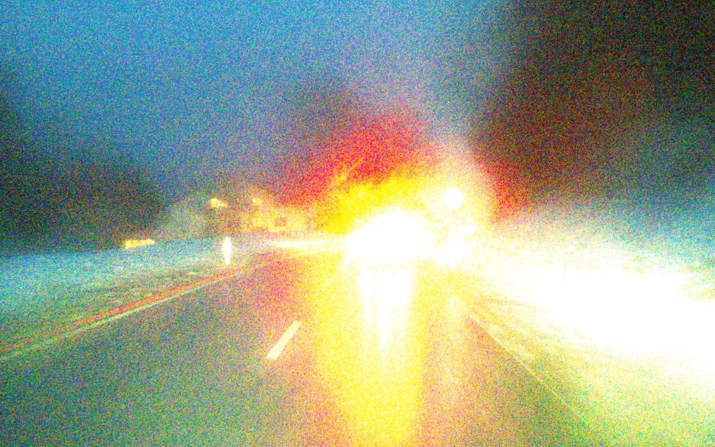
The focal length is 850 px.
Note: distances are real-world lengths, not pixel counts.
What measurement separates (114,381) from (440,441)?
3715 millimetres

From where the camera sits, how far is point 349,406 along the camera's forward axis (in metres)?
7.47

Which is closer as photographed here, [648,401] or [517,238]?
[648,401]

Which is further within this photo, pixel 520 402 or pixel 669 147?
pixel 669 147

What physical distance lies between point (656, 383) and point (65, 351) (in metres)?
6.82

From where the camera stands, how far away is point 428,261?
3135cm

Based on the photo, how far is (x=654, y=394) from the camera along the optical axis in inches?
294

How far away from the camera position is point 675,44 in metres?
18.2

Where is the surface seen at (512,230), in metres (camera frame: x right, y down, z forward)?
(5.81, 0.25, 31.64)

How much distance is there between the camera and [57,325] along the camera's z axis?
12.2 metres

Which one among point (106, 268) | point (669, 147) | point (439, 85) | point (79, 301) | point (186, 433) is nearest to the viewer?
point (186, 433)

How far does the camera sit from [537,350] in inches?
413

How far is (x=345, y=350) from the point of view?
10.8 m

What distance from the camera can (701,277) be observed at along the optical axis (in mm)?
10814

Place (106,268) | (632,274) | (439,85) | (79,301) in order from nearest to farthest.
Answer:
(632,274)
(79,301)
(106,268)
(439,85)

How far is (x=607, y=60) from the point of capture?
21.3 m

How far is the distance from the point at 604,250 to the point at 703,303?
5931mm

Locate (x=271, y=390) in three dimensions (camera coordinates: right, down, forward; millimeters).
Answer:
(-820, 1526, 8153)

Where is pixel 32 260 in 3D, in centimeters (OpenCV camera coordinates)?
(-865, 94, 2294)

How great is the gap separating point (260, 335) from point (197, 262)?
56.4 feet

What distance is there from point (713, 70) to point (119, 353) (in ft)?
40.0

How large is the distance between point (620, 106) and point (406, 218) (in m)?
11.9

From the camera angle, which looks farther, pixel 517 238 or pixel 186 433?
pixel 517 238
